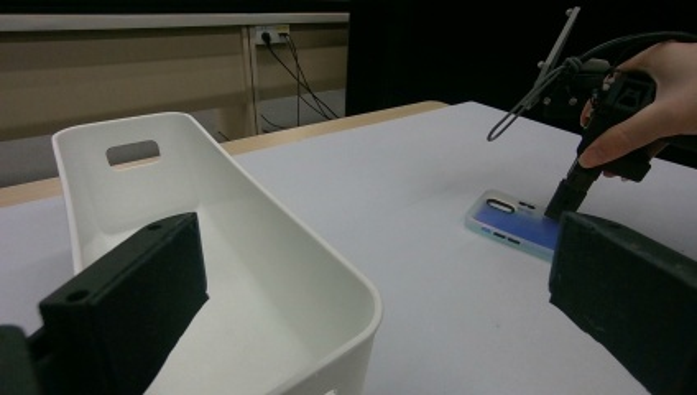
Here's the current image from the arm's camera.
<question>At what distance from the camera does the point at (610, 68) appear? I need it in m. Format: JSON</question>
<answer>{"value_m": 0.286}</answer>
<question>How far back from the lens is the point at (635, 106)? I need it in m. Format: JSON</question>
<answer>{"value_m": 0.268}</answer>
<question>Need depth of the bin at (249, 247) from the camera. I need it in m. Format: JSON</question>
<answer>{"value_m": 0.262}</answer>
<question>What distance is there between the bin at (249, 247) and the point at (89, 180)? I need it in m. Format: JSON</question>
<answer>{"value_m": 0.152}</answer>
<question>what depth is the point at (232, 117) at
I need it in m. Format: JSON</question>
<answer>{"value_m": 2.005}</answer>
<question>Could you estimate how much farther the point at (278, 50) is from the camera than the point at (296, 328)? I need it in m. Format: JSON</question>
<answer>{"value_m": 1.513}</answer>
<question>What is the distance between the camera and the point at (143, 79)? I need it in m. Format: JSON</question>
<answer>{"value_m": 1.469}</answer>
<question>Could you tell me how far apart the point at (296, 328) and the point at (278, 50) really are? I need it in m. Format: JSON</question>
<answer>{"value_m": 1.742}</answer>
